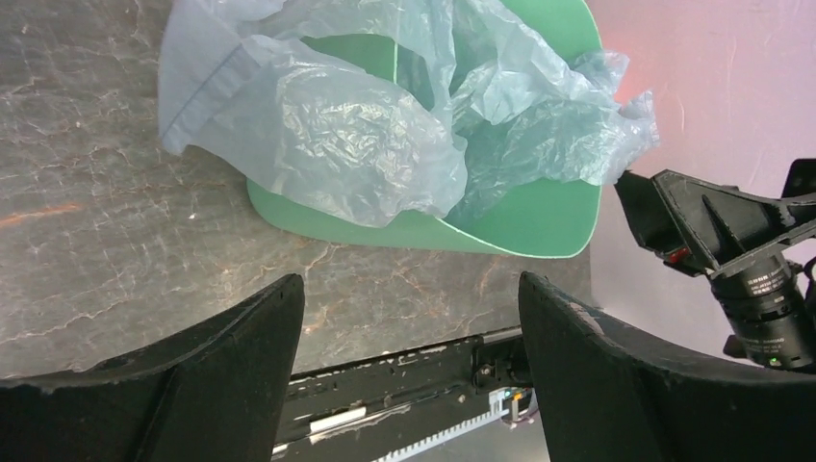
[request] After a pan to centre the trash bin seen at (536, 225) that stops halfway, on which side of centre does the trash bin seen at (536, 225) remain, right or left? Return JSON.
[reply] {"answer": "right"}
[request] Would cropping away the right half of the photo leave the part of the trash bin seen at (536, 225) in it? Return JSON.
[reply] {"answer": "no"}
